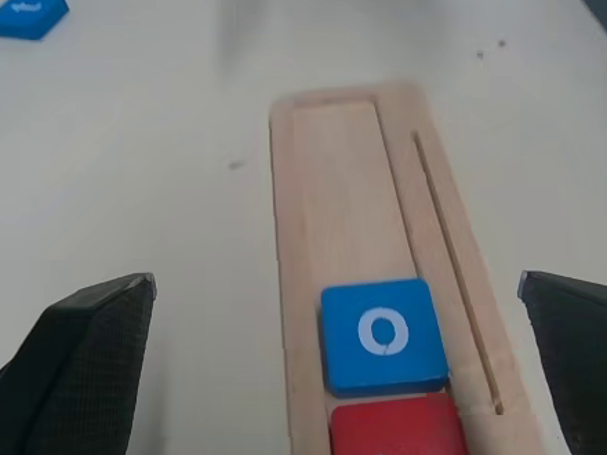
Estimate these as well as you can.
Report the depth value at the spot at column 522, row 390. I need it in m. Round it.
0.15 meters
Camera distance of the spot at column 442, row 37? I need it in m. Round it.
0.27 meters
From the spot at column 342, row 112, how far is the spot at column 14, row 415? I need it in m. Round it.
0.20 meters
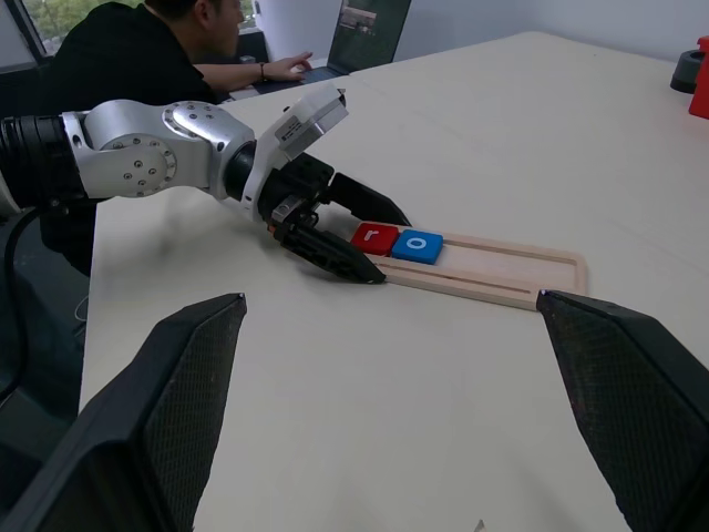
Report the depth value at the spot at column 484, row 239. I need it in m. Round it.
0.33 meters
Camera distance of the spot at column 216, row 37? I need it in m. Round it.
0.97 meters
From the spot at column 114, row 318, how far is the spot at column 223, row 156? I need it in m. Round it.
0.15 meters
